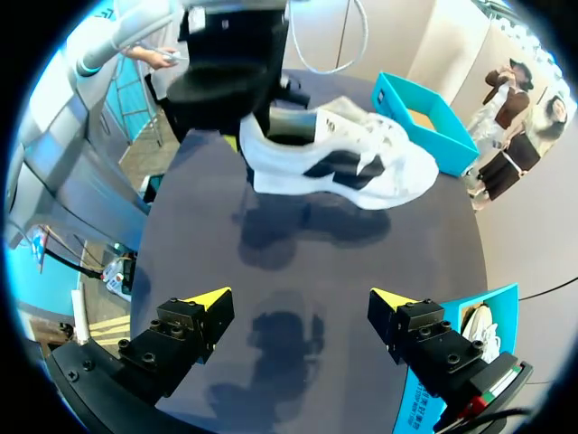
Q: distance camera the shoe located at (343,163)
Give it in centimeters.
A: 20.7 centimeters
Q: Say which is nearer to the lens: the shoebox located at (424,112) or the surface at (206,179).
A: the surface at (206,179)
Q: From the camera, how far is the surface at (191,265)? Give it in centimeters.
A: 34.1 centimeters
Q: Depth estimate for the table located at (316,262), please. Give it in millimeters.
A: 363 millimeters
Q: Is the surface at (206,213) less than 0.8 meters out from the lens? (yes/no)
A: yes
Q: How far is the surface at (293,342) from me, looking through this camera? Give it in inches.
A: 11.8 inches
